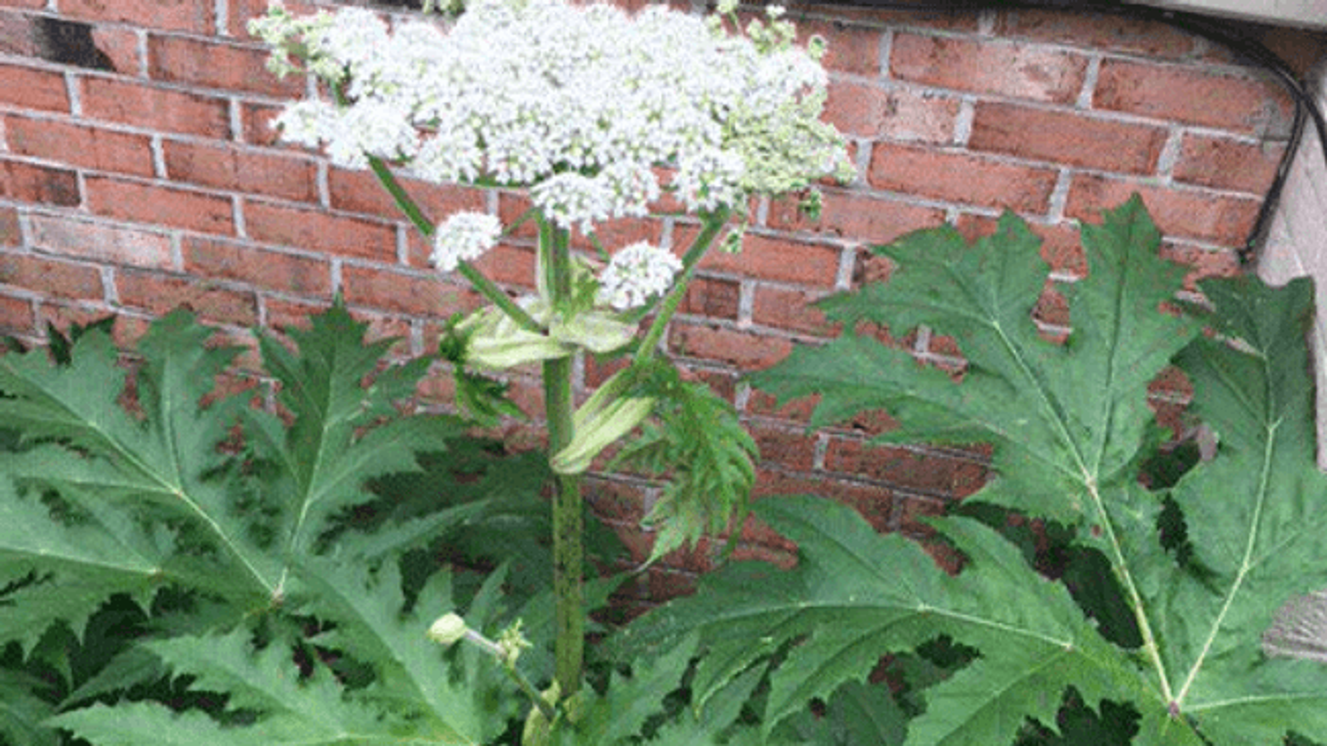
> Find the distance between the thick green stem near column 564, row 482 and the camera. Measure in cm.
168.0 cm
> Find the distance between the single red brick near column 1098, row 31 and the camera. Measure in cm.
203.5 cm
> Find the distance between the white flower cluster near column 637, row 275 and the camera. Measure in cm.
149.7 cm
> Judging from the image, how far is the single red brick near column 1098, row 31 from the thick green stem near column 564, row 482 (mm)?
786 mm
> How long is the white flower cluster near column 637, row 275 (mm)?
68 mm
